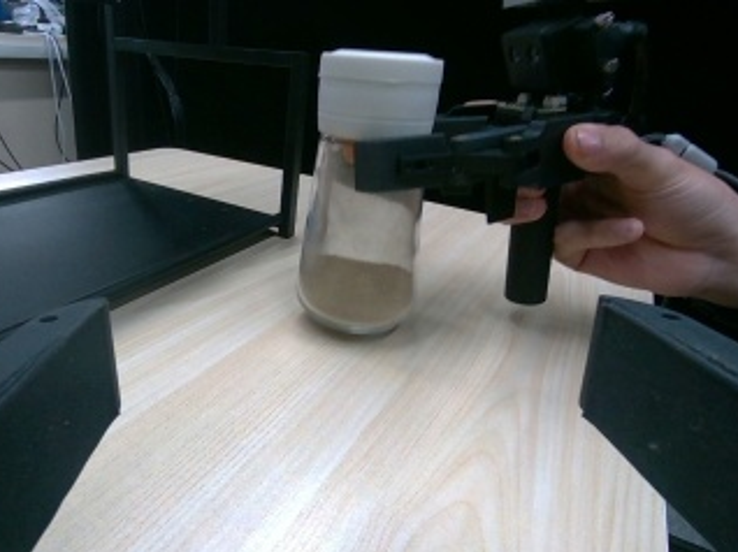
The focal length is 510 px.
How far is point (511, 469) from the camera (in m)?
0.20
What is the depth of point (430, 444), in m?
0.21
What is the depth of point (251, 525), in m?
0.17
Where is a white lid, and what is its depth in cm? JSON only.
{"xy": [379, 86], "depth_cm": 20.9}
